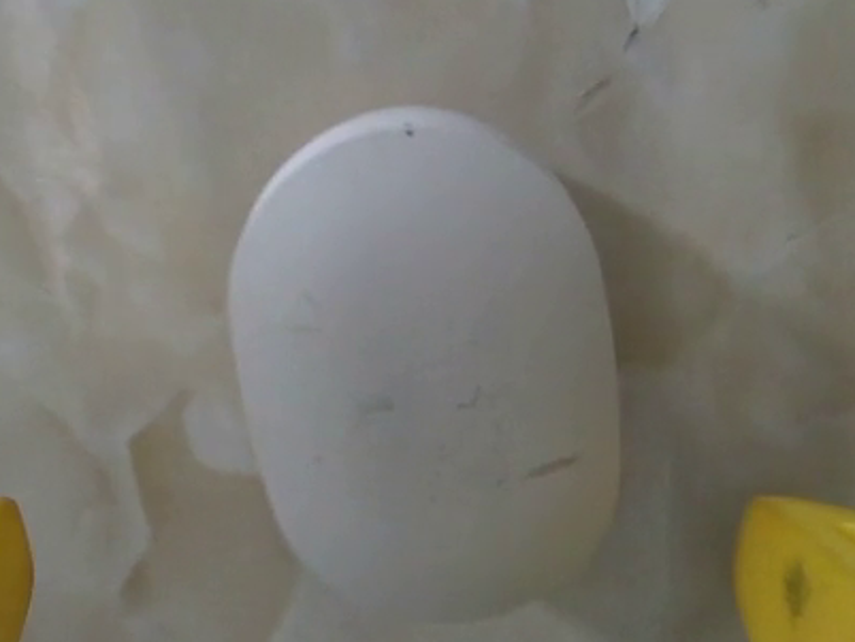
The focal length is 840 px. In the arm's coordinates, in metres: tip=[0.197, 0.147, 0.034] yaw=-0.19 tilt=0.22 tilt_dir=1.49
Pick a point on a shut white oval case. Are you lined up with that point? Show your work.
Shut white oval case: pixel (425, 355)
Going straight down, the gripper lands at: (383, 541)
Error right in the image ≈ 0.005 m
Error up in the image ≈ 0.022 m
Image right, in the arm's axes = (cos(yaw), sin(yaw)) = (cos(-0.19), sin(-0.19)) = (0.982, -0.189)
Image up, in the arm's axes = (-sin(yaw), cos(yaw)) = (0.189, 0.982)
Move = error right × image right + error up × image up = 0.005 × (0.982, -0.189) + 0.022 × (0.189, 0.982) = (0.009, 0.021) m
Target = tip + move = (0.197, 0.147) + (0.009, 0.021) = (0.206, 0.168) m
Distance to move = √(0.009² + 0.021²) = 0.023 m
Lined up (within 0.02 m)? 0.023 ≥ 0.02, so no
